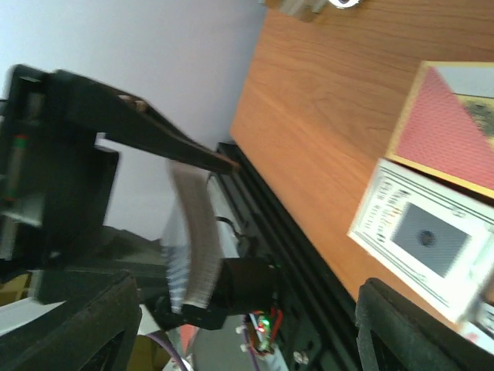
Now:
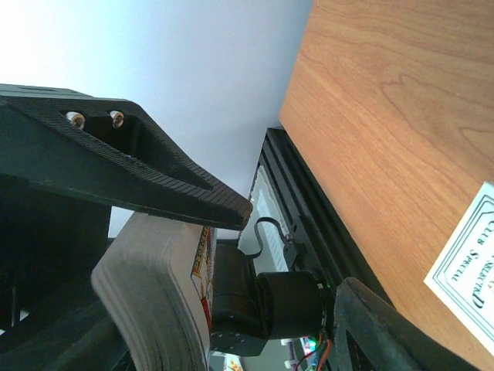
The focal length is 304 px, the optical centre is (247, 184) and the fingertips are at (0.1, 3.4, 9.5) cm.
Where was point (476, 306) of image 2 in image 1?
[380, 241]
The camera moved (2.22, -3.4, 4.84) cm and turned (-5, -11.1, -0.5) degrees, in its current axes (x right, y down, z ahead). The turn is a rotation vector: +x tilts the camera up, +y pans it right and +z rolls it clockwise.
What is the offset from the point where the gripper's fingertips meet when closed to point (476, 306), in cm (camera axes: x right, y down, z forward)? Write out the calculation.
Match in image 1: (380, 241)
Lens distortion: small
Without the rotation = (380, 241) rotated by (5, 11.1, 0.5) degrees = (455, 220)
Disparity in y = 220 − 306 = -86 px
Pixels from centre = 220 − 184 = 36 px
Depth = (focal length × move down − pixels from centre × move ahead) ÷ disparity = (304 × (-3.4) − 36 × 4.84) ÷ (-86) = (-1033.6 − 174.24) ÷ (-86) = -1207.84 ÷ (-86) = 14.0 cm
Right of the camera ≈ 10.7 cm
Down from the camera ≈ 5.7 cm
From the fingertips = (right, down, depth) − fingertips = (10.7, 5.7, 14.0) − (0.1, 3.4, 9.5) = (10.6, 2.3, 4.5) cm
Between the fingers? no
